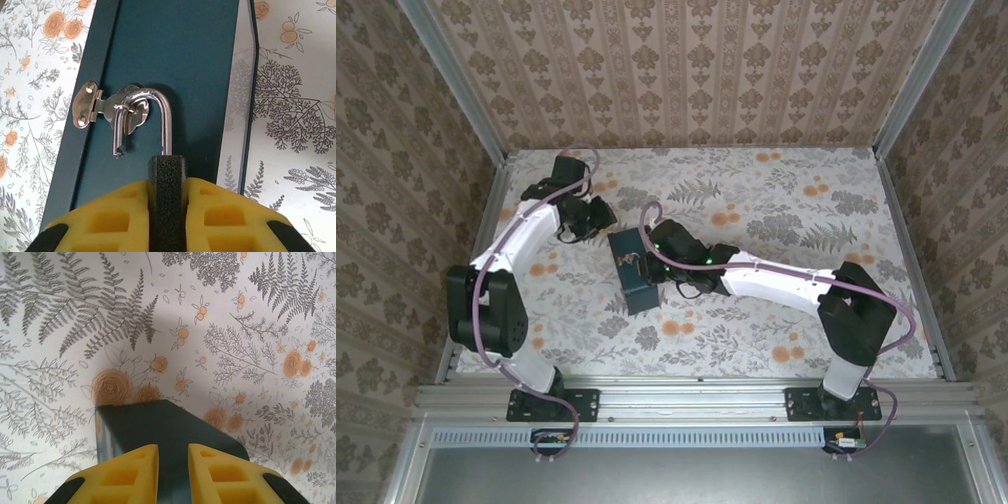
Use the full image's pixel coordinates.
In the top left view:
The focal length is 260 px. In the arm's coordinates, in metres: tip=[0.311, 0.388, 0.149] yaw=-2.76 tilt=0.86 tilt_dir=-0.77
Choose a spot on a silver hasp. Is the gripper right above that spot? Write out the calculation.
Silver hasp: pixel (90, 105)
Going straight down, the gripper lands at: (234, 184)
Offset right in the image ≈ -0.039 m
Offset up in the image ≈ 0.038 m
Image right, in the arm's axes = (cos(yaw), sin(yaw)) = (cos(-2.76), sin(-2.76)) = (-0.928, -0.372)
Image up, in the arm's axes = (-sin(yaw), cos(yaw)) = (0.372, -0.928)
Move = offset right × image right + offset up × image up = -0.039 × (-0.928, -0.372) + 0.038 × (0.372, -0.928) = (0.050, -0.021) m
New position = tip + move = (0.311, 0.388) + (0.050, -0.021) = (0.361, 0.367) m
Distance to move = √(0.050² + (-0.021)²) = 0.054 m
Lined up (within 0.02 m)? 0.054 ≥ 0.02, so no
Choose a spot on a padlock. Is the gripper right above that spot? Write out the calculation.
Padlock: pixel (166, 171)
Going straight down, the gripper lands at: (234, 184)
Offset right in the image ≈ 0.009 m, ignoring height (the point only appears left of the landing spot because of the viewpoint)
Offset up in the image ≈ 0.007 m
Image right, in the arm's axes = (cos(yaw), sin(yaw)) = (cos(-2.76), sin(-2.76)) = (-0.928, -0.372)
Image up, in the arm's axes = (-sin(yaw), cos(yaw)) = (0.372, -0.928)
Move = offset right × image right + offset up × image up = 0.009 × (-0.928, -0.372) + 0.007 × (0.372, -0.928) = (-0.006, -0.010) m
New position = tip + move = (0.311, 0.388) + (-0.006, -0.010) = (0.305, 0.378) m
Distance to move = √((-0.006)² + (-0.010)²) = 0.012 m
Lined up (within 0.02 m)? 0.012 < 0.02, so yes
